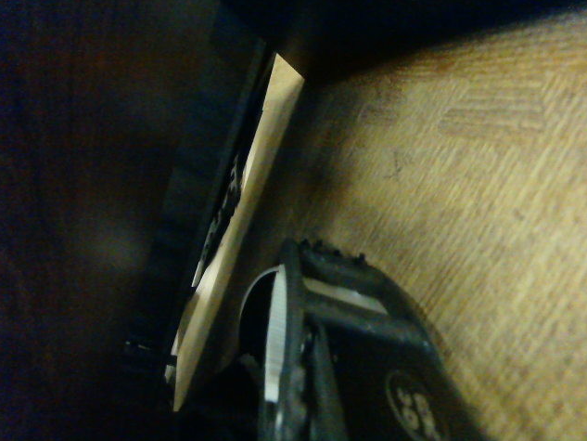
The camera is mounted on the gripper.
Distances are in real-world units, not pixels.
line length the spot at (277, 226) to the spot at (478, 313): 16.2 cm
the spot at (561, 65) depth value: 6.5 cm
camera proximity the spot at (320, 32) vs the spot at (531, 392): the spot at (531, 392)
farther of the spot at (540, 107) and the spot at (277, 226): the spot at (277, 226)
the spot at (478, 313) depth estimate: 6.9 cm
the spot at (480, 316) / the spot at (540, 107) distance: 5.3 cm
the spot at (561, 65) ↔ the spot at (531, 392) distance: 7.4 cm
